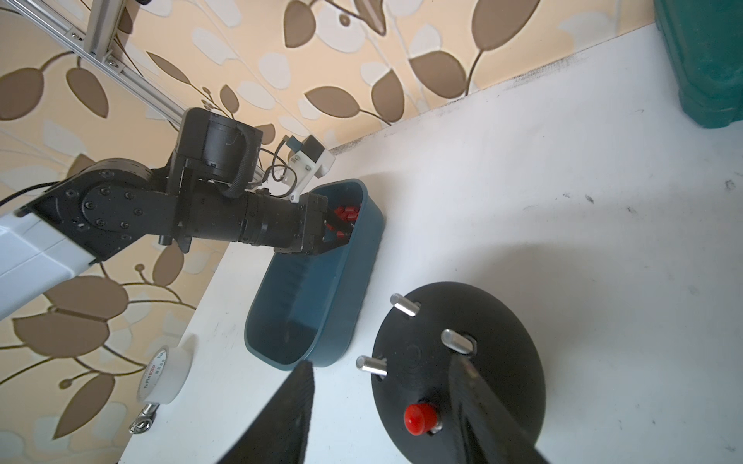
(1) Say the depth of the blue tray near (303, 314). A rough figure will do. Answer in a sentence.
Solution: The blue tray near (303, 314) appears at a camera distance of 16 inches.
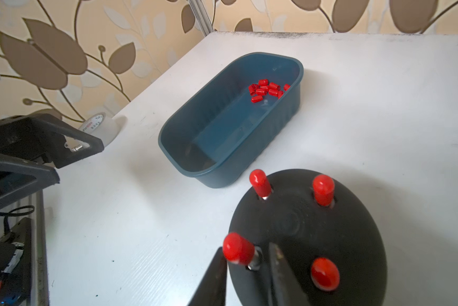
(2) Say the depth of the blue tray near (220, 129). A rough figure will do. Answer in a sentence.
Solution: The blue tray appears at a camera distance of 14 inches.
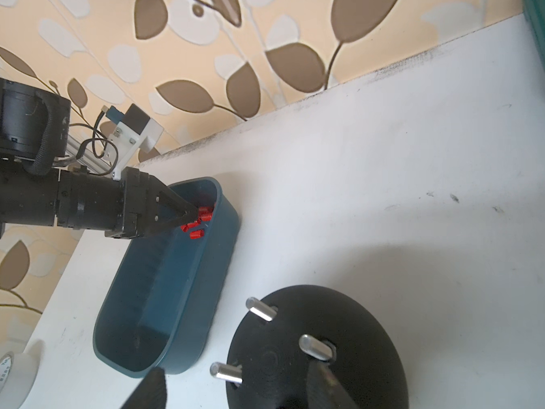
(3) Say the depth of the blue tray near (157, 312). A rough figure will do. Answer in a sentence.
Solution: The blue tray near (157, 312) appears at a camera distance of 16 inches.
